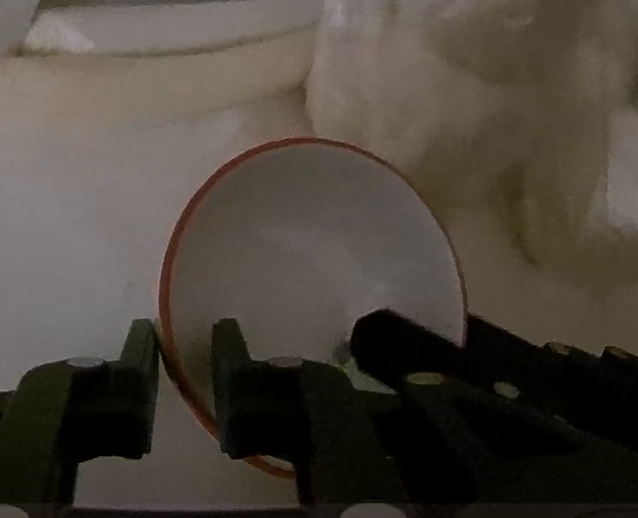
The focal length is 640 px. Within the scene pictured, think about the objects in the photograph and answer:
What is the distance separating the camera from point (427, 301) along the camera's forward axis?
0.194 meters

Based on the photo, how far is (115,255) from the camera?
0.594 ft

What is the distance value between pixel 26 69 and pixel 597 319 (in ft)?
0.881

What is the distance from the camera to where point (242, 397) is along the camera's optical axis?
10.8 centimetres

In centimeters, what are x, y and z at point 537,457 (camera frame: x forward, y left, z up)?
(7.6, -2.8, -2.5)

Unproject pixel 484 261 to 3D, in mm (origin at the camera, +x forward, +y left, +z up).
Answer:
(266, -70, -2)

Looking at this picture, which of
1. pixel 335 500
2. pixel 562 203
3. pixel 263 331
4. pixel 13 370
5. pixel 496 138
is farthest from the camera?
pixel 562 203

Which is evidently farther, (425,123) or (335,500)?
(425,123)

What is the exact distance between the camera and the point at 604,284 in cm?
28.3

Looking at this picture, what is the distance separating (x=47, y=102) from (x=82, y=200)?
0.032 metres

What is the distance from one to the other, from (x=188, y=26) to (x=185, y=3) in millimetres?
11

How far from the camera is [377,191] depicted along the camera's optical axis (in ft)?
0.618

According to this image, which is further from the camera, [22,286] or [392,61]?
[392,61]

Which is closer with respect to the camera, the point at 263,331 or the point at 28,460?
the point at 28,460

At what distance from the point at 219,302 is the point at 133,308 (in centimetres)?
2.5

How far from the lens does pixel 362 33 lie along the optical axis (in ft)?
0.608

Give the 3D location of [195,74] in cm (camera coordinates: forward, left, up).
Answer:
(20.9, 4.1, 6.2)

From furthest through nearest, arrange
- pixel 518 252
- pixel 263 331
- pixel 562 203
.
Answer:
pixel 518 252, pixel 562 203, pixel 263 331

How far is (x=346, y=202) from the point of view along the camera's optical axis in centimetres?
18.9

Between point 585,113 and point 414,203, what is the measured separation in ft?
0.320

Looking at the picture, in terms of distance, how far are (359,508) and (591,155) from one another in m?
0.216

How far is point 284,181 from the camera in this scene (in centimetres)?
18.1

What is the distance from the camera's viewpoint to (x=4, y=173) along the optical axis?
17.1cm
